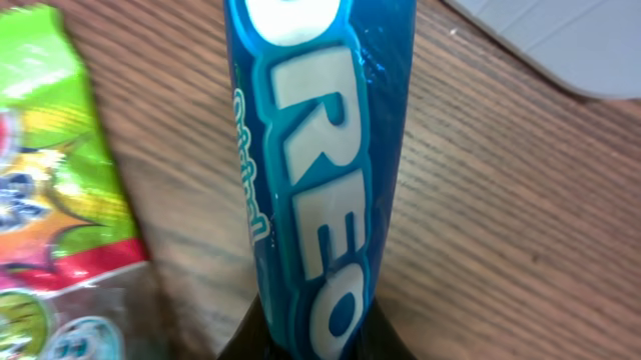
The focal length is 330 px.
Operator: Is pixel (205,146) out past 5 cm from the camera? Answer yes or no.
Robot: Yes.
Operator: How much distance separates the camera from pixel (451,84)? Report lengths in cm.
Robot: 10.7 cm.
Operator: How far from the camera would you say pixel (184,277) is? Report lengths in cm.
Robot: 10.9 cm.
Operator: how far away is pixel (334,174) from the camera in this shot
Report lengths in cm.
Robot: 5.8 cm.
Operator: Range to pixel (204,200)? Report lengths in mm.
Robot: 108 mm.
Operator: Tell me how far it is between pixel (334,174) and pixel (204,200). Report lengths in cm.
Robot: 6.5 cm.
